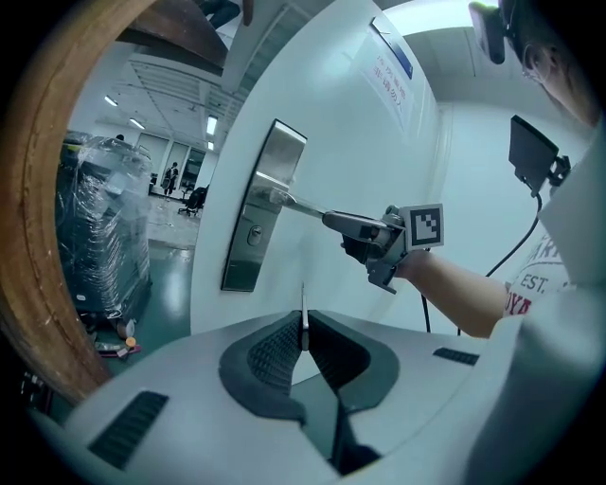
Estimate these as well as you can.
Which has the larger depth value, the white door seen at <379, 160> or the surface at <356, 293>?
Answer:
the surface at <356, 293>
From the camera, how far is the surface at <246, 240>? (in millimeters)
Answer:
about 248 mm
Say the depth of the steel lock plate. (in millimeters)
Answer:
about 236 mm
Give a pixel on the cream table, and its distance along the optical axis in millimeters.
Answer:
no cream table visible
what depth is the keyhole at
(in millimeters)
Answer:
about 253 mm
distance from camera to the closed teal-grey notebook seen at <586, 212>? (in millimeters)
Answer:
not in frame
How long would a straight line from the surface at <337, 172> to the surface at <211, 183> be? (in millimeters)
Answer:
about 258 mm
